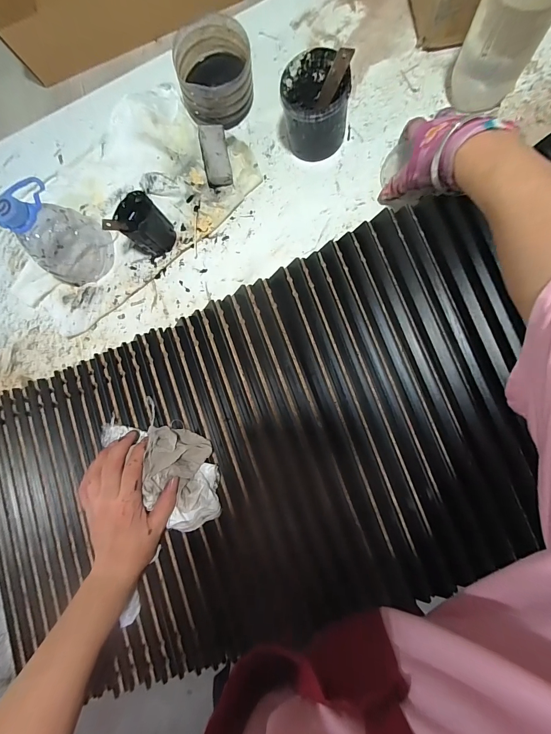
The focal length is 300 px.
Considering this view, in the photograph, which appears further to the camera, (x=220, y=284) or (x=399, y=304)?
(x=220, y=284)

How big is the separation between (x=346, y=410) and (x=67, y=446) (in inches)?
14.49

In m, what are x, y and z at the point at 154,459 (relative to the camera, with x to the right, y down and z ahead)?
(-0.138, 0.105, 0.340)

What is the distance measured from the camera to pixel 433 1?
36.9 centimetres

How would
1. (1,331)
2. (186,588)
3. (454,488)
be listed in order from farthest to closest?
(1,331) > (186,588) > (454,488)

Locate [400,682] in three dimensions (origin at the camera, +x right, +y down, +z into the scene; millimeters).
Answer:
(76, 192, 184)

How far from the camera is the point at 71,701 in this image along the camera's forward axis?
26.1 centimetres

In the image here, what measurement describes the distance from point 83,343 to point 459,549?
548 mm

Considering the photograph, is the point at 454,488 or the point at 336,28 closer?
the point at 454,488

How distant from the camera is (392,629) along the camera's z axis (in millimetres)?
221

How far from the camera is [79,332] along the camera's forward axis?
44.5 centimetres

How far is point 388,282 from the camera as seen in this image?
348 mm

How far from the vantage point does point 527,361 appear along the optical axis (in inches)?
9.40

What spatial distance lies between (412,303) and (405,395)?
10.4cm

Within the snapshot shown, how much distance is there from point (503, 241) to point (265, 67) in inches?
17.65

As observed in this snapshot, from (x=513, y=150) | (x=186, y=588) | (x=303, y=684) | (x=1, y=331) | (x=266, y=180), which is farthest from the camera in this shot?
(x=1, y=331)

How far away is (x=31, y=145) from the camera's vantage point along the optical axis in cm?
51.3

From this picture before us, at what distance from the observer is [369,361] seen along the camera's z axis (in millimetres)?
344

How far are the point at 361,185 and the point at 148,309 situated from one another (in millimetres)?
343

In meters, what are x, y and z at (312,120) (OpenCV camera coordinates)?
(0.044, -0.291, 0.358)

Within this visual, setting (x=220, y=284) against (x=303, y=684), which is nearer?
(x=303, y=684)

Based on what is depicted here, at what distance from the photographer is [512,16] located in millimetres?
301

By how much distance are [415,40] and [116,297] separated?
0.546 metres
